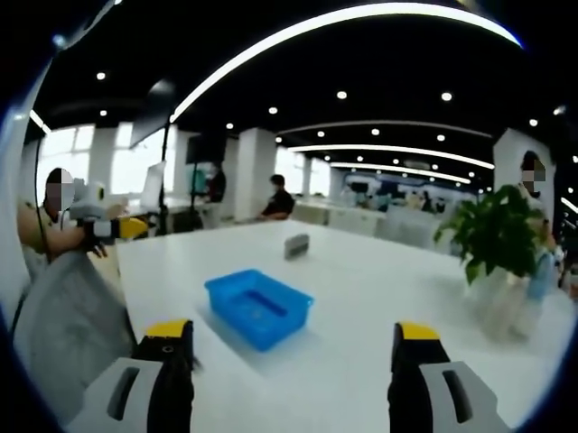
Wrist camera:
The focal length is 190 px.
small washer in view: N
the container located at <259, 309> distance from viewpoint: 0.3 metres
